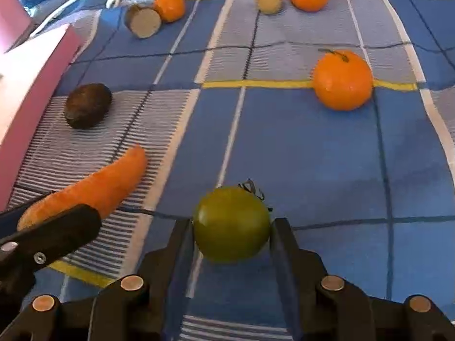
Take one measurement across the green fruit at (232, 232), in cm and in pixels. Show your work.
Actual span ≈ 3.0 cm
Edge pixels: (228, 186), (235, 260)
Span in pixels = √((235 − 228)² + (260 − 186)²) = 74 px
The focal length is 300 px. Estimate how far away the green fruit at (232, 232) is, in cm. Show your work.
Distance from the camera = focal length × actual span / span in pixels = 300 × 3.0 / 74 = 12.2 cm
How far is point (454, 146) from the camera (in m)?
0.14
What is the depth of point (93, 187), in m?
0.14
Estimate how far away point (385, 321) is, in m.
0.06
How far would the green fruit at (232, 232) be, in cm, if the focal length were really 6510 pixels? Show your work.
Distance from the camera = focal length × actual span / span in pixels = 6510 × 3.0 / 74 = 263.9 cm
